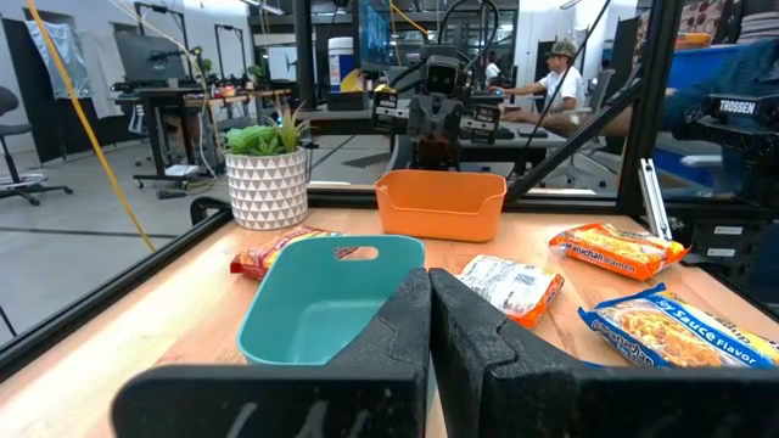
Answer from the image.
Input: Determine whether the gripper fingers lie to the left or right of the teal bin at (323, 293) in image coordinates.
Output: right
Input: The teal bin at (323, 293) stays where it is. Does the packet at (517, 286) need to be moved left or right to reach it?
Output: left
